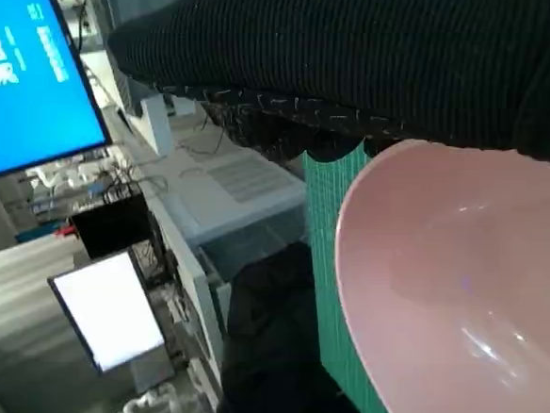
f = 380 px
What's the distance from my viewpoint to the spot at pixel x=432, y=265? Give it in mm. Return JSON.
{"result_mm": 196}
Distance of the spot at pixel x=374, y=323 from the lens? Give it in mm. Return JSON.
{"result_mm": 208}
What is the distance between the spot at pixel x=470, y=247 and the spot at pixel x=461, y=285, measured point to point? Give it in mm. Return JSON.
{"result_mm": 23}
